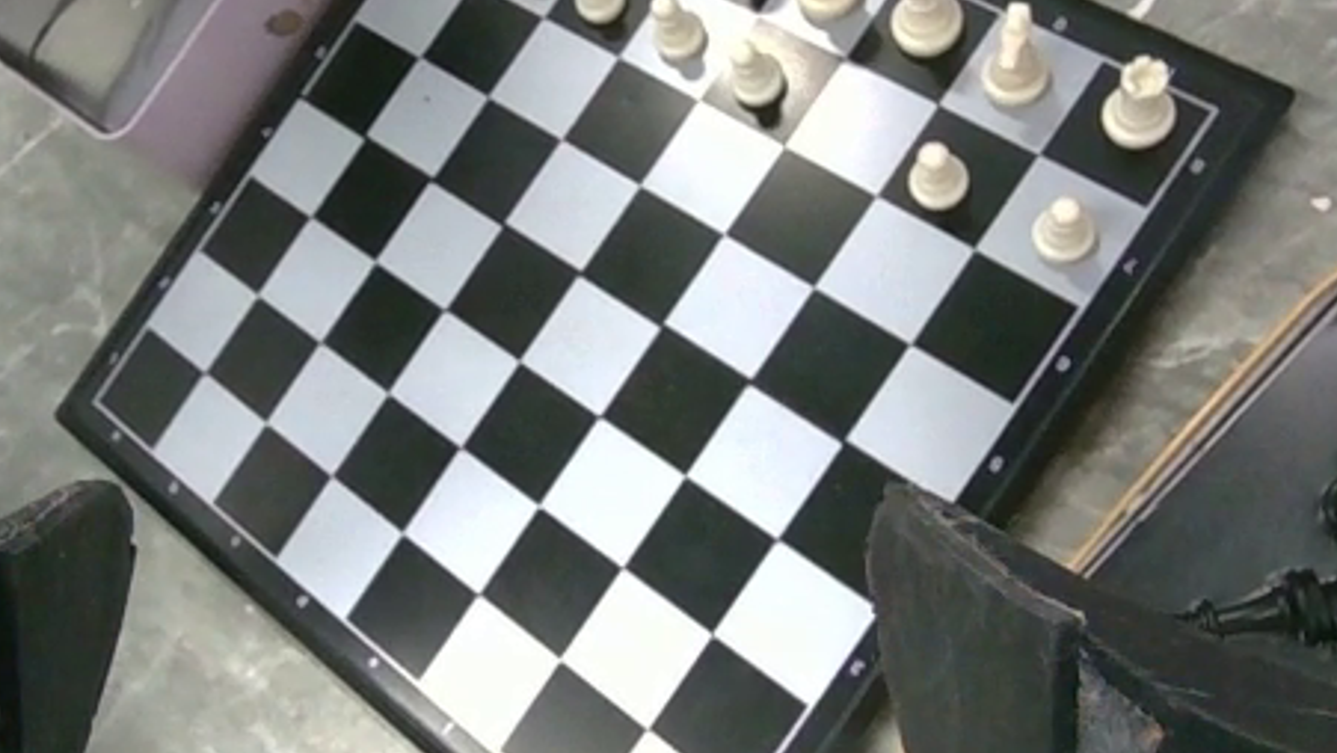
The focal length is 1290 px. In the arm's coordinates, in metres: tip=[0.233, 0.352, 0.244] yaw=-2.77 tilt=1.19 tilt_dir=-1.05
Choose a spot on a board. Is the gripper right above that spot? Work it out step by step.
Board: pixel (552, 339)
Spot straight below the gripper: (807, 652)
Error right in the picture ≈ -0.071 m
Error up in the picture ≈ 0.094 m
Picture right, in the arm's axes = (cos(yaw), sin(yaw)) = (cos(-2.77), sin(-2.77)) = (-0.932, -0.363)
Picture up, in the arm's axes = (-sin(yaw), cos(yaw)) = (0.363, -0.932)
Move = error right · picture right + error up · picture up = -0.071 · (-0.932, -0.363) + 0.094 · (0.363, -0.932) = (0.100, -0.062) m
Target = tip + move = (0.233, 0.352) + (0.100, -0.062) = (0.333, 0.290) m
Distance to move = √(0.100² + (-0.062)²) = 0.118 m
Lined up (within 0.02 m)? 0.118 ≥ 0.02, so no
